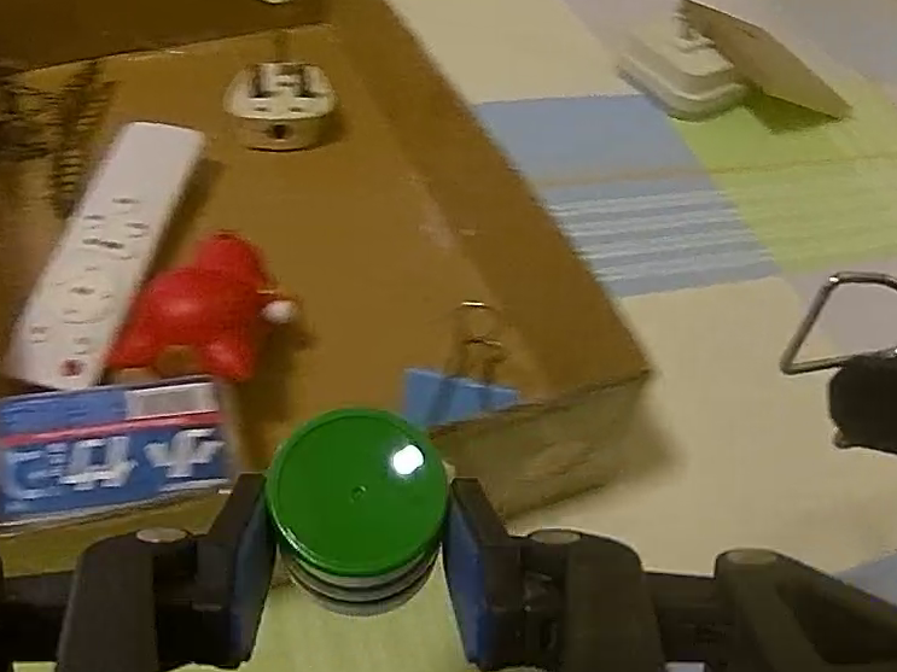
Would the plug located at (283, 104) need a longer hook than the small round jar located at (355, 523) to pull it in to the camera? yes
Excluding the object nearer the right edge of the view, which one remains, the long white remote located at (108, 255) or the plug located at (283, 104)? the long white remote
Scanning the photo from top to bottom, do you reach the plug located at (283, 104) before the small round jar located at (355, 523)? yes
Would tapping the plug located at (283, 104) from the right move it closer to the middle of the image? no
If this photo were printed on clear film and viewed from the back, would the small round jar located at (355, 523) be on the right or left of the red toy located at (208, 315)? left
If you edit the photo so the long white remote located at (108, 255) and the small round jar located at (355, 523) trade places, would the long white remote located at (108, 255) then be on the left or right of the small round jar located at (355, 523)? right
